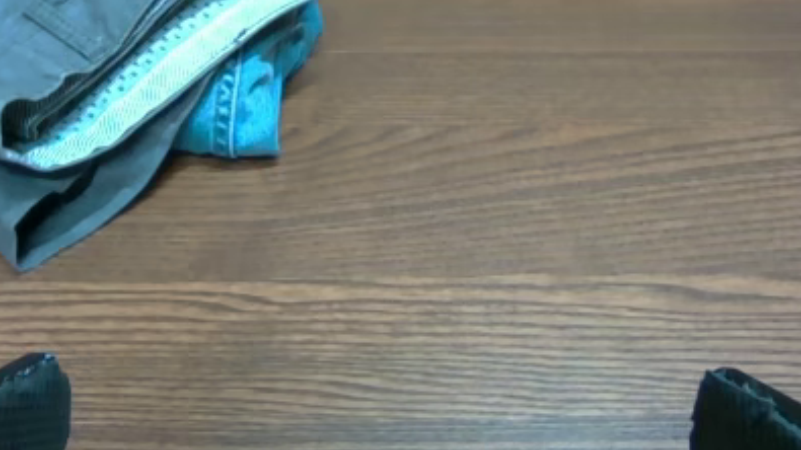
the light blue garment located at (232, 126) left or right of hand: left
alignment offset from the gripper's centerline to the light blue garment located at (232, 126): 85 millimeters left, then 71 millimeters down
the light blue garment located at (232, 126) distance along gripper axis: 263 millimeters
